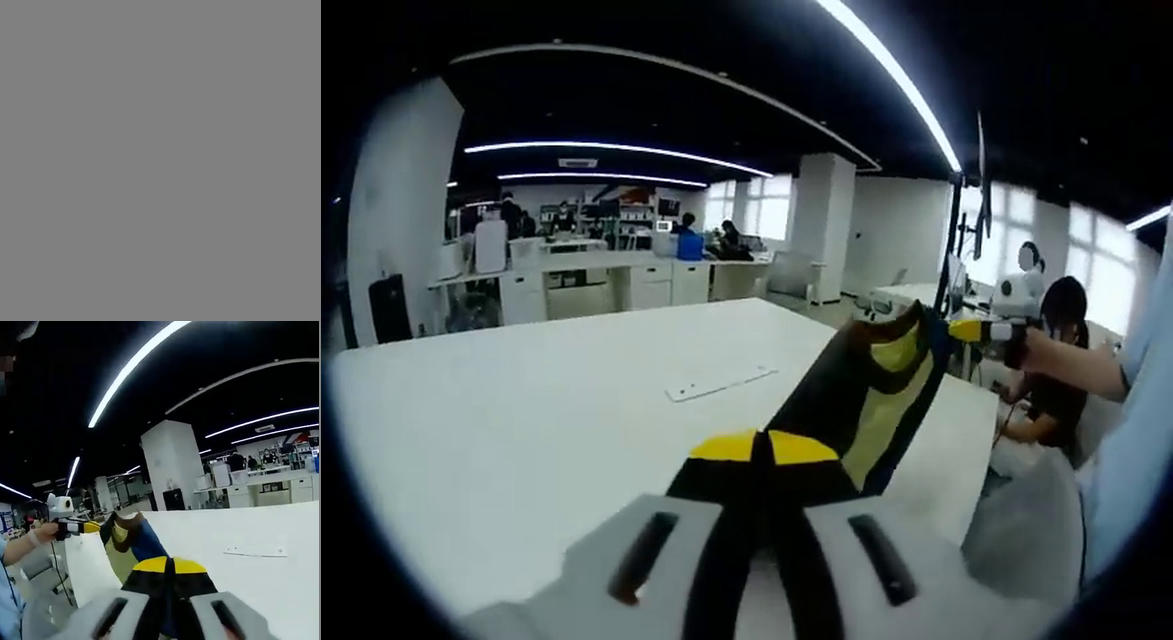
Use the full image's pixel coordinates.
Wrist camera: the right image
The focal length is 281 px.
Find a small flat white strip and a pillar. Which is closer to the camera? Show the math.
Small flat white strip: pixel (720, 384), depth: about 63.3 cm
Pillar: pixel (821, 227), depth: about 443.1 cm
Depths: 63.3 < 443.1
Closer: small flat white strip
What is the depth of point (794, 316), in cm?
122.7
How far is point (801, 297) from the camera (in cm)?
313.0
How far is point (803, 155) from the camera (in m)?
4.509
